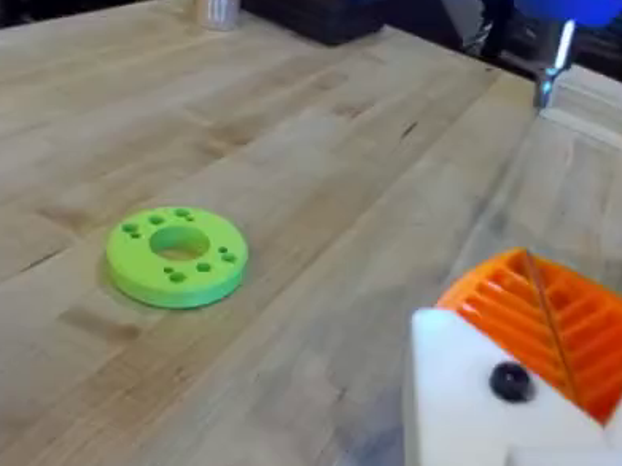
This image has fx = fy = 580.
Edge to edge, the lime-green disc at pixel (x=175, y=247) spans 3 inches.
